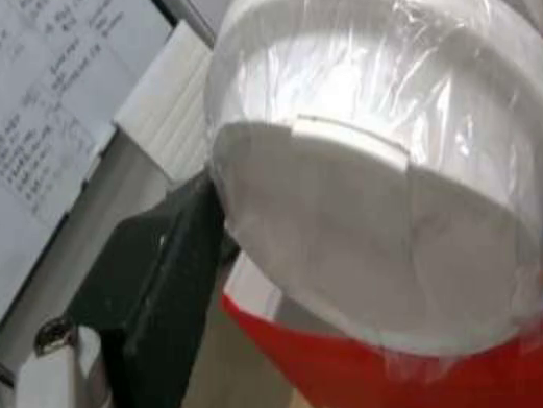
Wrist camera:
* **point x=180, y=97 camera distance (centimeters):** 194.9
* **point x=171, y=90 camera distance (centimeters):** 193.4
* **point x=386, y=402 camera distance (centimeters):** 21.7
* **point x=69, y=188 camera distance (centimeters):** 235.5
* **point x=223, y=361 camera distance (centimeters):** 236.5
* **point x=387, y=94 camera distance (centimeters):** 9.0
